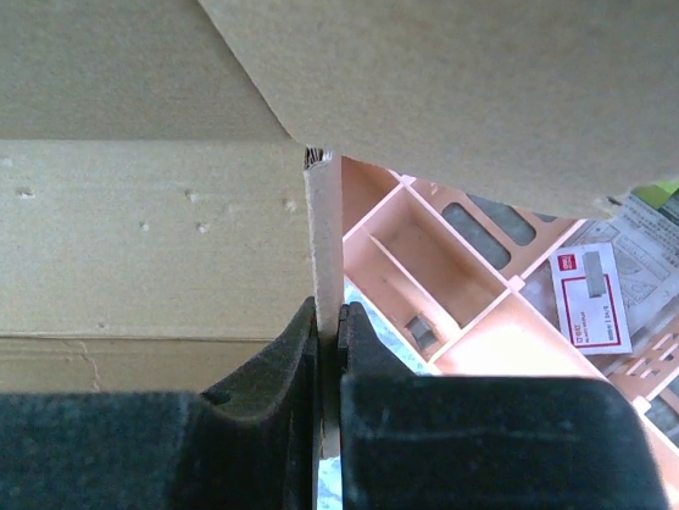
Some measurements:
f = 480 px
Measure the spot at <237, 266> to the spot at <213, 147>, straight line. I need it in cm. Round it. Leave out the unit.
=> 4
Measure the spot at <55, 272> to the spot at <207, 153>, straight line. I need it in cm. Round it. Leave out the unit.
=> 8
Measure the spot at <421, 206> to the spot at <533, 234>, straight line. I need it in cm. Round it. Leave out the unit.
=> 11
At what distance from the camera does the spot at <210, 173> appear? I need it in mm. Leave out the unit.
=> 148
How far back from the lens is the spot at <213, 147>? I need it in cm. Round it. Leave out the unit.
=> 14
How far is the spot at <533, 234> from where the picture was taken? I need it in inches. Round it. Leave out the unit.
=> 13
